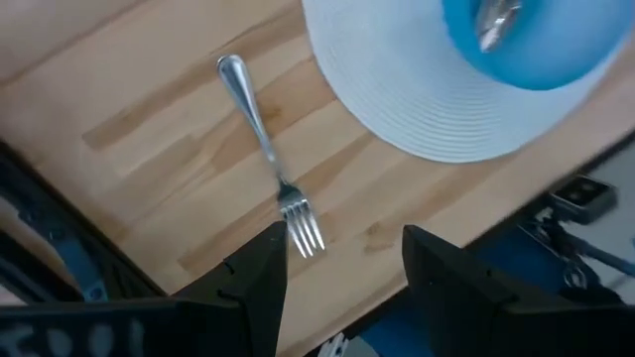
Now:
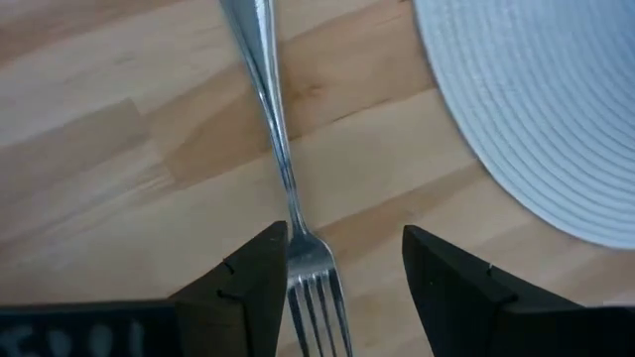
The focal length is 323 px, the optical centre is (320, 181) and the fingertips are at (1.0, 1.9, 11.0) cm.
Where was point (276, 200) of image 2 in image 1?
[269, 170]
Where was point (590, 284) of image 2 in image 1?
[452, 185]
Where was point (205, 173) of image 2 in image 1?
[231, 163]
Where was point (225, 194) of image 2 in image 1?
[243, 172]
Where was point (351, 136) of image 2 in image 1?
[300, 131]
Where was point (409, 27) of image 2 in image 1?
[317, 72]
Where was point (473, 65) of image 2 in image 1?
[353, 83]
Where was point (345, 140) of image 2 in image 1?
[298, 133]
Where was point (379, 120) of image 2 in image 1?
[312, 120]
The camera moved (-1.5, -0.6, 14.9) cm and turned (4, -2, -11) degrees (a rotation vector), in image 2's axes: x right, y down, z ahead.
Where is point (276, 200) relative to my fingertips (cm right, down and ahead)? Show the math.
Match in image 1: (269, 170)
Lens distortion: small
Without the rotation = (269, 170) rotated by (-4, 2, 11) degrees = (281, 184)
Disparity in y = 184 - 200 = -16 px
Pixels from centre = 184 - 181 = 3 px
Depth = (focal length × move down - pixels from centre × move ahead) / disparity = (323 × (-0.6) - 3 × 14.9) / (-16) = (-193.8 - 44.7) / (-16) = -238.5 / (-16) = 14.9 cm
Right of the camera = (x - centre x) × depth / focal length = (276 - 320) × 14.9 / 323 = -2.0 cm
Down from the camera = (y - centre y) × depth / focal length = (200 - 181) × 14.9 / 323 = 0.9 cm
Offset = (right, down, depth) - fingertips = (-2.0, 0.9, 14.9) - (1.0, 1.9, 11.0) = (-3.0, -1.0, 3.9) cm
Would closing now pinch that exact spot? no
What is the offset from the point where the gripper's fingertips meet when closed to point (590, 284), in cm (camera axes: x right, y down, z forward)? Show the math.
Match in image 1: (452, 185)
Lens distortion: small
Without the rotation = (452, 185) rotated by (-4, 2, 11) degrees = (461, 234)
Disparity in x = 461 - 590 = -129 px
Pixels from centre = 461 - 320 = 141 px
Depth = (focal length × move right - pixels from centre × move ahead) / disparity = (323 × (-1.5) - 141 × 14.9) / (-129) = (-484.5 - 2100.9) / (-129) = -2585.4 / (-129) = 20.0 cm
Right of the camera ≈ 17.0 cm
Down from the camera ≈ 6.5 cm
Offset = (right, down, depth) - fingertips = (17.0, 6.5, 20.0) - (1.0, 1.9, 11.0) = (16.0, 4.6, 9.0) cm
Would closing now pinch that exact spot? no
